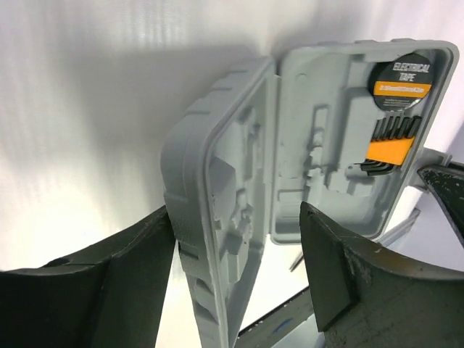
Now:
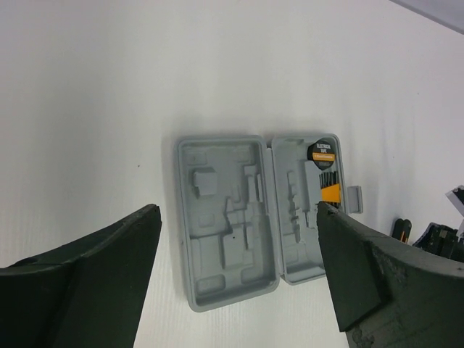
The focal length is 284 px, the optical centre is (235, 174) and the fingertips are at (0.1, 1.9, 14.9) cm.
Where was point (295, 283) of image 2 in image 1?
[284, 243]
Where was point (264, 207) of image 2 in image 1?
[262, 174]
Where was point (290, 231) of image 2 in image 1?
[297, 187]
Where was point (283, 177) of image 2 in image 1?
[304, 113]
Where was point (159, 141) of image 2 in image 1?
out of view
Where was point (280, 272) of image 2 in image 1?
[266, 234]
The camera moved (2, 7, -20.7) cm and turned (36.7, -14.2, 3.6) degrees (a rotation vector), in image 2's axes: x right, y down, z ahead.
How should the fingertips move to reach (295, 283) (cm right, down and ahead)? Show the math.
In image 1: (284, 243)
Lens distortion: small
Without the rotation = (284, 243) rotated by (-36.7, 14.2, -3.6) degrees = (432, 536)
Shift in y = 536 - 283 = 253 px
Pixels from centre = 536 - 174 = 362 px
Depth = (focal length * move down - pixels from centre * move ahead) / shift = (284 * 7 - 362 * (-20.7)) / 253 = (1988 - (-7493.4)) / 253 = 9481.4 / 253 = 37.5 cm
Right of the camera = (x - centre x) * depth / focal length = (295 - 235) * 37.5 / 284 = 7.9 cm
Down from the camera = (y - centre y) * depth / focal length = (283 - 174) * 37.5 / 284 = 14.4 cm
From the fingertips = (right, down, depth) - fingertips = (7.9, 14.4, 37.5) - (0.1, 1.9, 14.9) = (7.8, 12.5, 22.6) cm
Between the fingers? no
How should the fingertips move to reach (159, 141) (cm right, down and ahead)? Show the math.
In image 1: out of view, so can't triangulate
Depth by eye ≈ 33.4 cm
Right of the camera = (x - centre x) * depth / focal length = (159 - 235) * 33.4 / 284 = -8.9 cm
Down from the camera = (y - centre y) * depth / focal length = (141 - 174) * 33.4 / 284 = -3.9 cm
From the fingertips = (right, down, depth) - fingertips = (-8.9, -3.9, 33.4) - (0.1, 1.9, 14.9) = (-9.0, -5.8, 18.5) cm
Between the fingers? no
